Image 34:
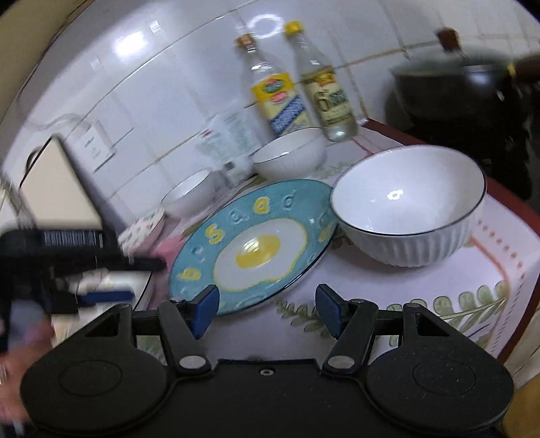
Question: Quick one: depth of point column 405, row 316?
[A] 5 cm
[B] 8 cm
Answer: B

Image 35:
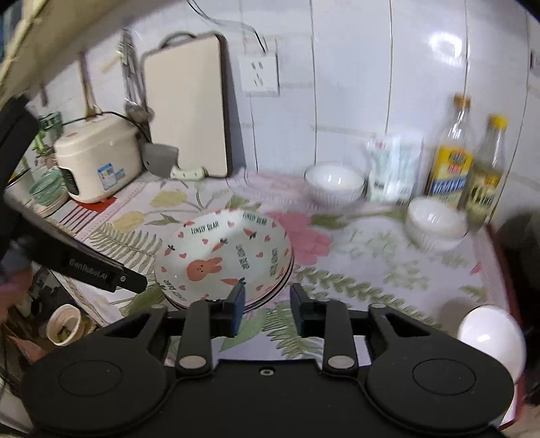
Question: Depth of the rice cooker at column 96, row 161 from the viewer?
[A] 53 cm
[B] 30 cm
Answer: A

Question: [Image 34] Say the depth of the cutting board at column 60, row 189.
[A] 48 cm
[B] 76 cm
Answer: A

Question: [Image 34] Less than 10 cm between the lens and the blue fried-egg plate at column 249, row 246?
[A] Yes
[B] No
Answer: B

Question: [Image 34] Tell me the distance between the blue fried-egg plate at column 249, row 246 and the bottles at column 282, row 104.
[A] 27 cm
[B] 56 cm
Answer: A

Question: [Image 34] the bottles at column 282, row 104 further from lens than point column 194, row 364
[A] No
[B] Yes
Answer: B

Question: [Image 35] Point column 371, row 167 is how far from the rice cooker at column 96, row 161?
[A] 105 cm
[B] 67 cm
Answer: B

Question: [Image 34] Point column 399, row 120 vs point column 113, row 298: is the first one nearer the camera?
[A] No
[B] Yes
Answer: A

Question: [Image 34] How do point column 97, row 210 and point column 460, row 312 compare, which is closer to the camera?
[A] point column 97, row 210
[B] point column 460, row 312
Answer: B

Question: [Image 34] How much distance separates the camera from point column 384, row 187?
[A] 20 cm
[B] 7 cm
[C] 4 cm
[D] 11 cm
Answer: A

